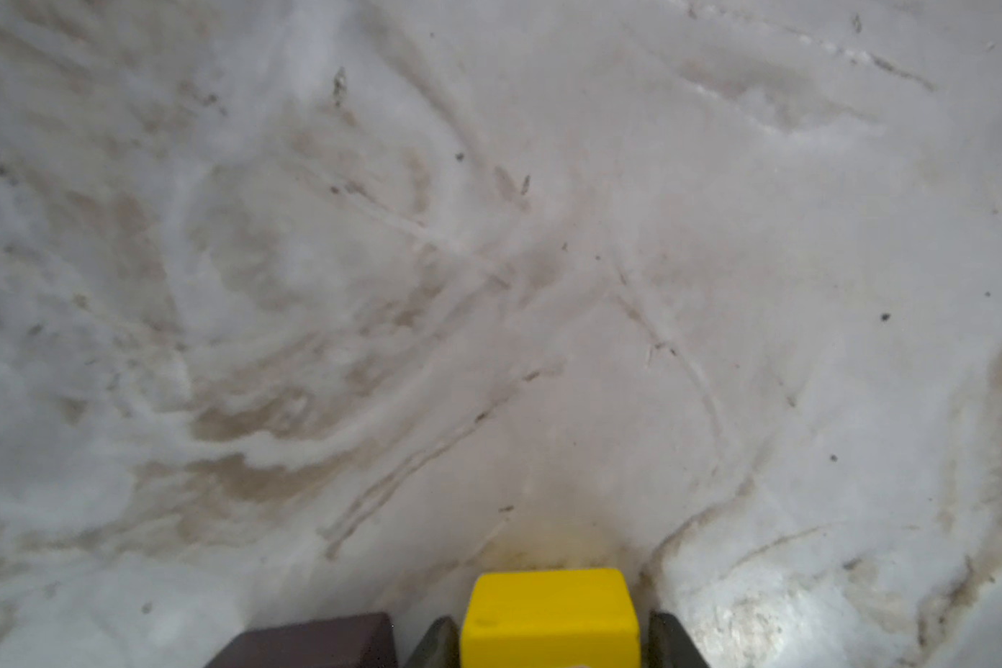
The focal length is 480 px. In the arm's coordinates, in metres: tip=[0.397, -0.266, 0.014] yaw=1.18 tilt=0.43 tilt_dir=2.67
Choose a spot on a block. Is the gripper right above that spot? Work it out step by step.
Block: at (550, 632)
Going straight down, the gripper lands at: (559, 641)
Offset right in the image ≈ -0.001 m
Offset up in the image ≈ 0.011 m
Image right, in the arm's axes = (cos(yaw), sin(yaw)) = (cos(1.18), sin(1.18)) = (0.381, 0.925)
Image up, in the arm's axes = (-sin(yaw), cos(yaw)) = (-0.925, 0.381)
Move = offset right × image right + offset up × image up = -0.001 × (0.381, 0.925) + 0.011 × (-0.925, 0.381) = (-0.011, 0.003) m
Goal = tip + move = (0.397, -0.266) + (-0.011, 0.003) = (0.386, -0.263) m
Length of the move = √((-0.011)² + 0.003²) = 0.011 m
Lined up (within 0.02 m)? 0.011 < 0.02, so yes
